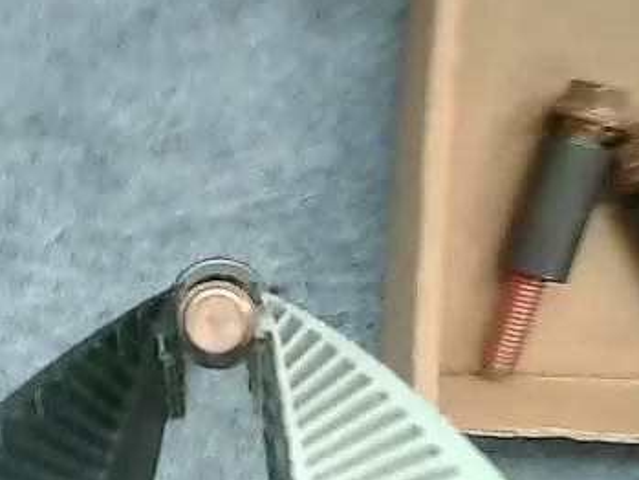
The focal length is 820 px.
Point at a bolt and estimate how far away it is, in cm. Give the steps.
Pixel: (588, 112)
Edge pixels: (506, 374), (596, 85)
Apparent size = √((596 - 506)² + (374 - 85)²) = 303 px
Actual size ≈ 7.5 cm
Distance from the camera = focal length · actual size / apparent size = 820 · 7.5 / 303 = 20.3 cm
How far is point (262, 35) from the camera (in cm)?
21.1
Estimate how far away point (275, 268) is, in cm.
21.6
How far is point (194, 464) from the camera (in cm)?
22.0
